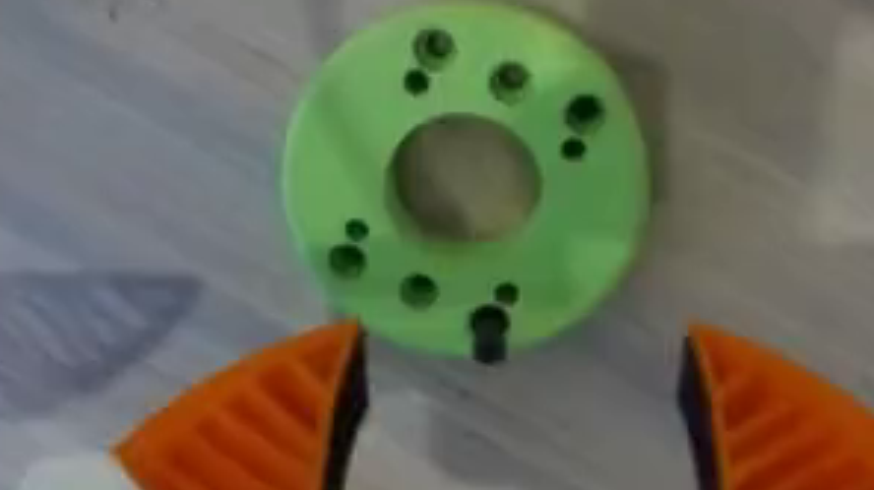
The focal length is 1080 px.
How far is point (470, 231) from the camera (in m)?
0.28
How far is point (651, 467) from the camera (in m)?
0.30
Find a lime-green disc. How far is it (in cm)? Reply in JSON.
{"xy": [459, 60], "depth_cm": 24.9}
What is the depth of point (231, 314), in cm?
29.5
